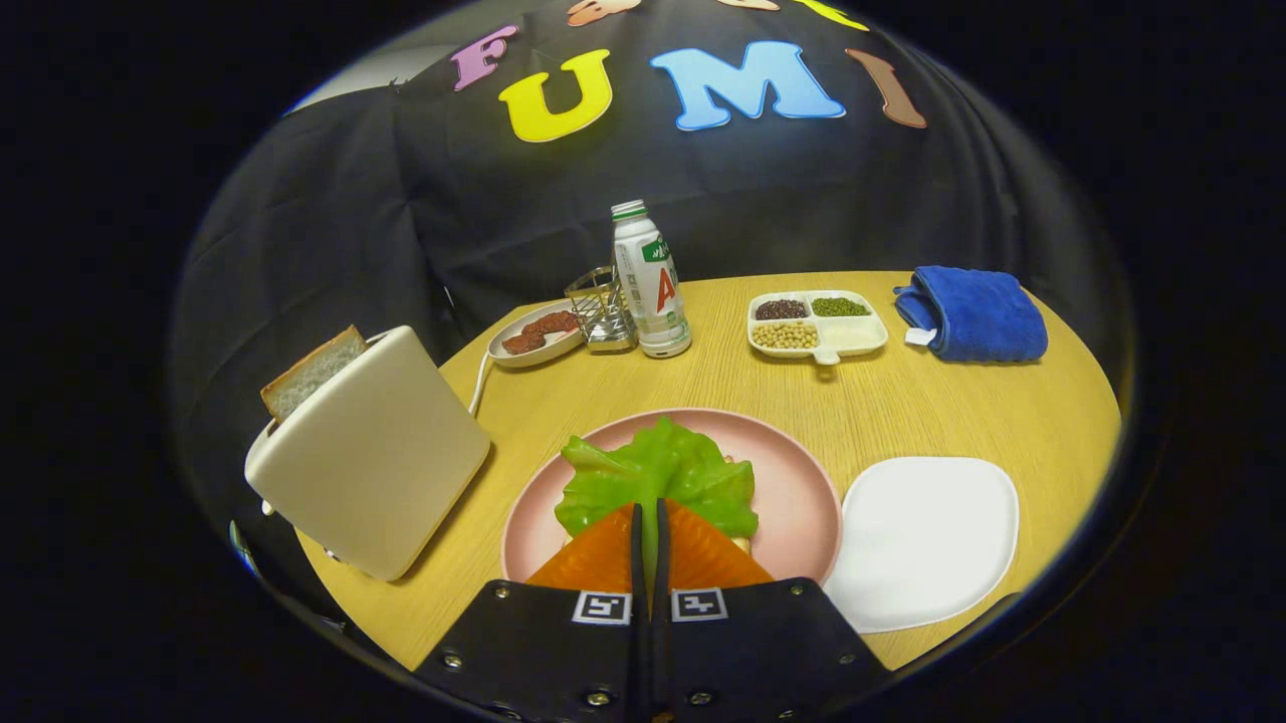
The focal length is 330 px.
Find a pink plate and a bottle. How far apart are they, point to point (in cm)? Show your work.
Pink plate: at (794, 472), depth ≈ 18.6 cm
Bottle: at (651, 280), depth ≈ 33.9 cm
Offset in the image plane ≈ 20.7 cm
Depth offset = 33.9 − 18.6 = 15.3 cm
Total distance = √(offset in the image plane² + depth offset²) = √(20.7² + 15.3²) = 25.7 cm
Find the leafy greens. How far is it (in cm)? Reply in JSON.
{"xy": [658, 472], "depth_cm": 15.6}
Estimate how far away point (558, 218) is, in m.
0.699
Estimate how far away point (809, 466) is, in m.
0.175
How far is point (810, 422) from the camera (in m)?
0.243
